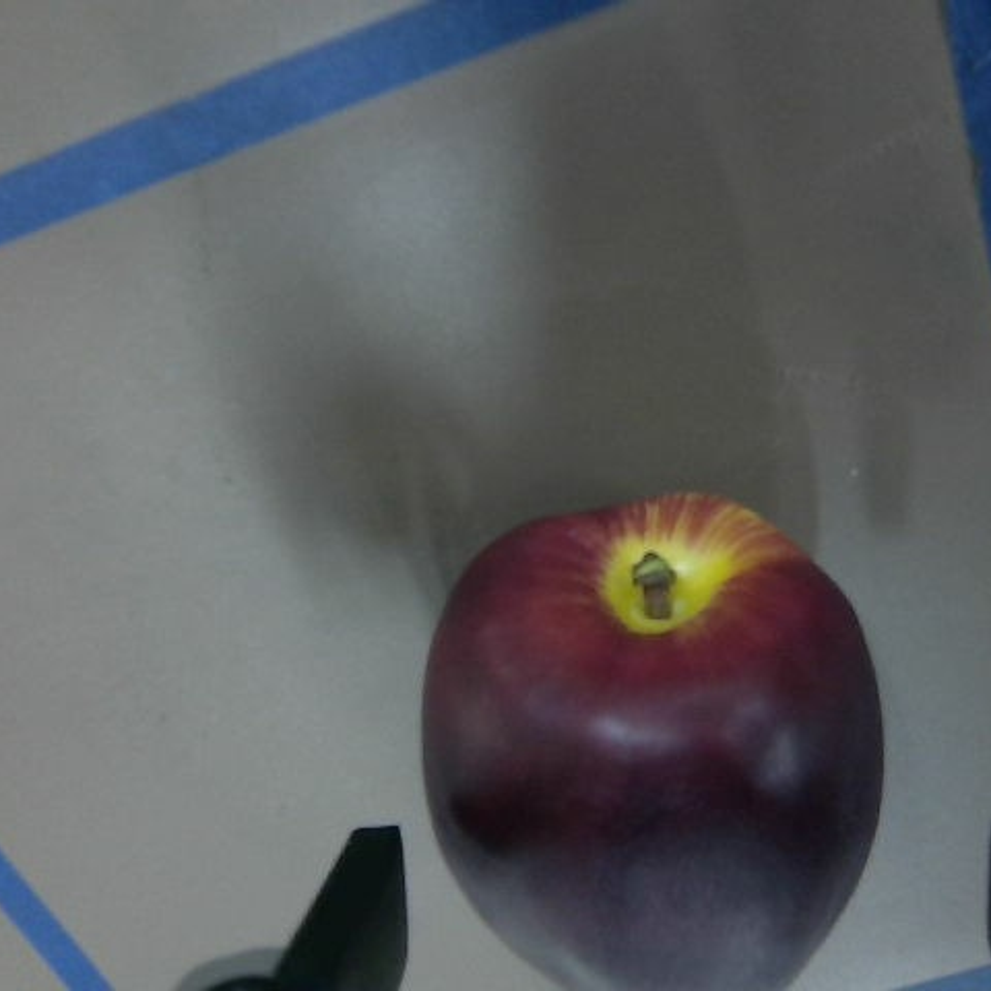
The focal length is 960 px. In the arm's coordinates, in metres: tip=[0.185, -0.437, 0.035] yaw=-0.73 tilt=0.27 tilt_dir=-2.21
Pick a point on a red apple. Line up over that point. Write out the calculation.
Red apple: at (655, 717)
Spot straight below the gripper: (691, 842)
Offset right in the picture ≈ -0.007 m
Offset up in the picture ≈ 0.038 m
Picture right, in the arm's axes = (cos(yaw), sin(yaw)) = (cos(-0.73), sin(-0.73)) = (0.745, -0.667)
Picture up, in the arm's axes = (-sin(yaw), cos(yaw)) = (0.667, 0.745)
Move = offset right × picture right + offset up × picture up = -0.007 × (0.745, -0.667) + 0.038 × (0.667, 0.745) = (0.020, 0.033) m
Goal = tip + move = (0.185, -0.437) + (0.020, 0.033) = (0.205, -0.404) m
Length of the move = √(0.020² + 0.033²) = 0.039 m
Lined up before the move (within 0.02 m)? 0.039 ≥ 0.02, so no
